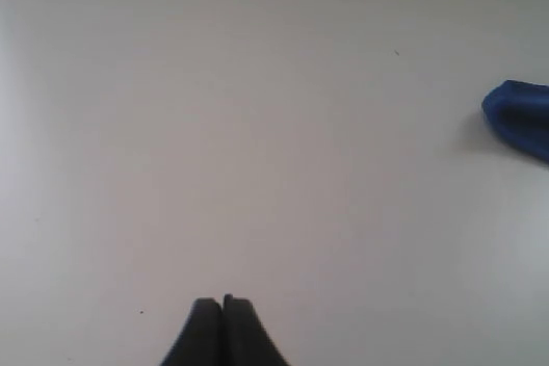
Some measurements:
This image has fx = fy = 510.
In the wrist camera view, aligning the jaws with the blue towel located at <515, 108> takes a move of 18.3 cm to the right and 1.3 cm up.
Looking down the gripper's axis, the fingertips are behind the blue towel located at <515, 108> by 21.7 cm.
